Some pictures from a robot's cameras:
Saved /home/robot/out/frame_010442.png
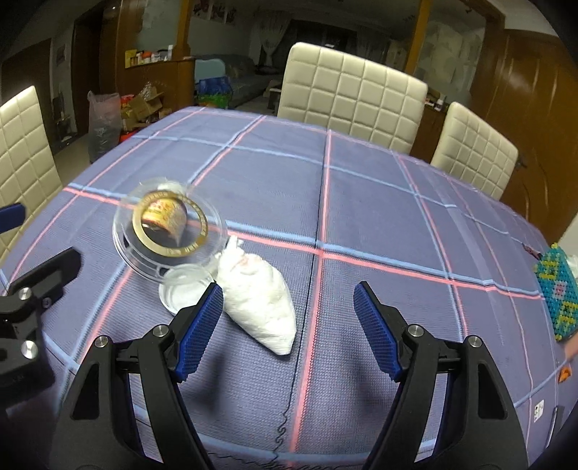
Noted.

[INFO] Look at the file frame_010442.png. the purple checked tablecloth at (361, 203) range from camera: 264 millimetres
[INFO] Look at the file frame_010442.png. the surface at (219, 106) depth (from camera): 2182 millimetres
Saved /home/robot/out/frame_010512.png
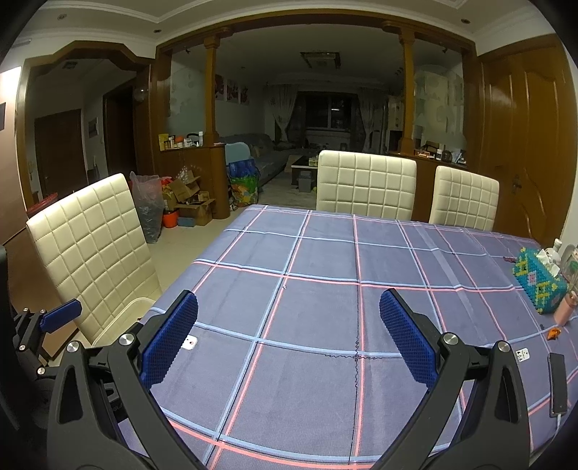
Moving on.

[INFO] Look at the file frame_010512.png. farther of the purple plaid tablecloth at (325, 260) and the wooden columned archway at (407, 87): The wooden columned archway
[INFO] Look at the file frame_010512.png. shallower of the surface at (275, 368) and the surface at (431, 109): The surface at (275, 368)
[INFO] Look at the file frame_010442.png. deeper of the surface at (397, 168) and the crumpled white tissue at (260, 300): The surface at (397, 168)
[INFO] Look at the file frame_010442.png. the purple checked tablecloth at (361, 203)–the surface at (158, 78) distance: 2370 millimetres
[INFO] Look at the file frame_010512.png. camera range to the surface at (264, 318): 344 millimetres
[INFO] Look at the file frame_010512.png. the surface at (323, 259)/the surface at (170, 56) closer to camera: The surface at (323, 259)
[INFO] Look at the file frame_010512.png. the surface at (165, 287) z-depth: 1466 millimetres
